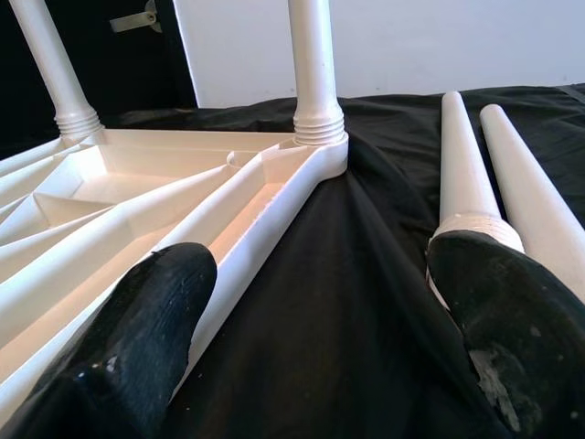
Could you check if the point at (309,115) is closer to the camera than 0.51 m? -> yep
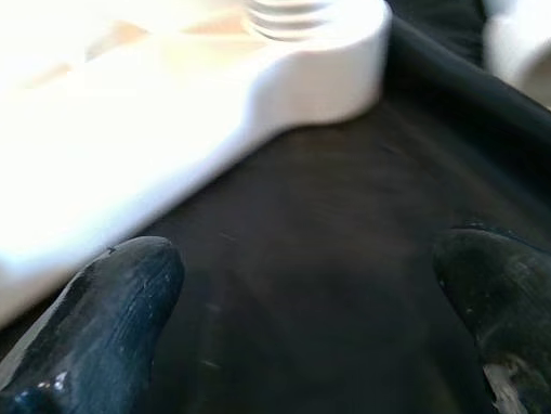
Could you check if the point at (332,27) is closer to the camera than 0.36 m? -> yep
